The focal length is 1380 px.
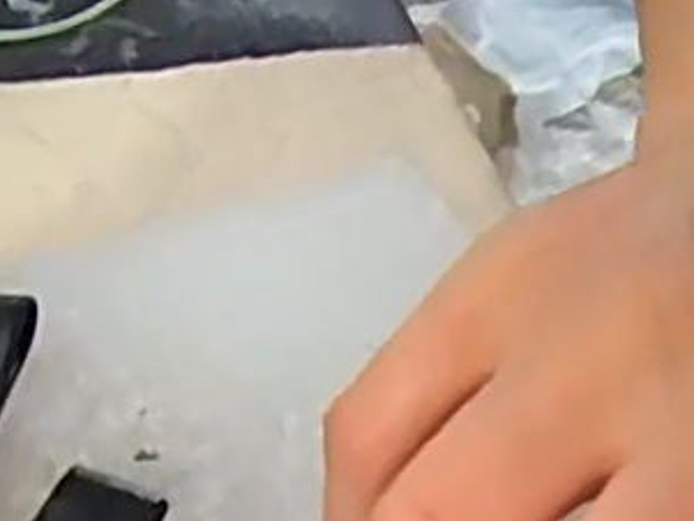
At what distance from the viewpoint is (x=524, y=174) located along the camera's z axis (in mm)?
1421

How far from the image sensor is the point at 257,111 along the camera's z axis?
0.33 meters

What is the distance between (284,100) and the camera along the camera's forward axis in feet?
1.10

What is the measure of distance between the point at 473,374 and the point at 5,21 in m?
0.24

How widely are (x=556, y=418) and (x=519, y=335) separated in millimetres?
17

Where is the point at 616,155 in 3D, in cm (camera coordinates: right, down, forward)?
(31.2, -12.0, 163.6)

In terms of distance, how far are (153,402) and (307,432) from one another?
27 millimetres

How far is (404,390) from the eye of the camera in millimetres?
189

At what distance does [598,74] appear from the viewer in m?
1.75

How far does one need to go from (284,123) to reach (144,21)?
8.0cm

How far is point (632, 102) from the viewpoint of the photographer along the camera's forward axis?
5.715 ft

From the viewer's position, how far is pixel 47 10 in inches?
15.35

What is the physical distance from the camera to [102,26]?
15.07 inches

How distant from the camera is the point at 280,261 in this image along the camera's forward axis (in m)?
0.27

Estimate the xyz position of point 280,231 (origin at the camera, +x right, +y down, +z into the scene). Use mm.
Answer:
(-14, -6, 283)

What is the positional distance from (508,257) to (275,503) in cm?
6.1

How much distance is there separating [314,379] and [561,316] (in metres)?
0.07

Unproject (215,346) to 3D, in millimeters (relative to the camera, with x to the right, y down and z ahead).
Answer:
(-24, 16, 252)
